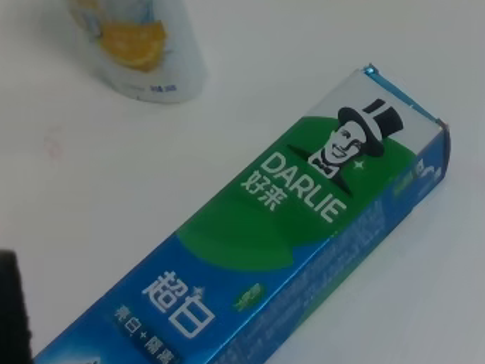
At what distance from the camera does the blue-green toothpaste box located at (248, 282) appear, in mm? A rough figure will do. Answer: About 365 millimeters
Relative to the gripper, how far over to the left or right is the blue-green toothpaste box located at (248, 282), in mm? A rough figure will do. Answer: Left by 45 millimeters
